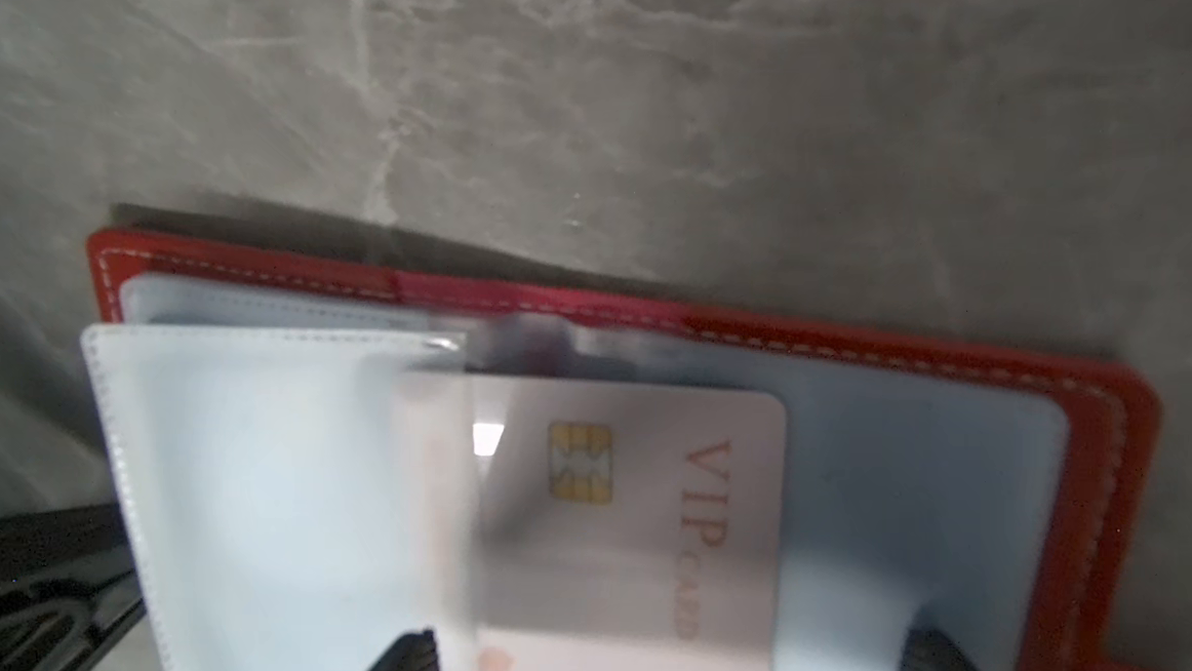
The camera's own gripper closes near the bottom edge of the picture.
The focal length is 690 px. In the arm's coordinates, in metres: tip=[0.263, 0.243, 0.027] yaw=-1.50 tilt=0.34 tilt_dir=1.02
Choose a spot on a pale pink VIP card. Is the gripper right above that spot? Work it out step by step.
Pale pink VIP card: pixel (623, 569)
Where the gripper would land: (668, 625)
Gap right in the image ≈ -0.006 m
Gap up in the image ≈ 0.007 m
Image right, in the arm's axes = (cos(yaw), sin(yaw)) = (cos(-1.50), sin(-1.50)) = (0.071, -0.997)
Image up, in the arm's axes = (-sin(yaw), cos(yaw)) = (0.997, 0.071)
Move = gap right × image right + gap up × image up = -0.006 × (0.071, -0.997) + 0.007 × (0.997, 0.071) = (0.007, 0.006) m
New position = tip + move = (0.263, 0.243) + (0.007, 0.006) = (0.270, 0.249) m
Distance to move = √(0.007² + 0.006²) = 0.009 m
Lined up (within 0.02 m)? 0.009 < 0.02, so yes
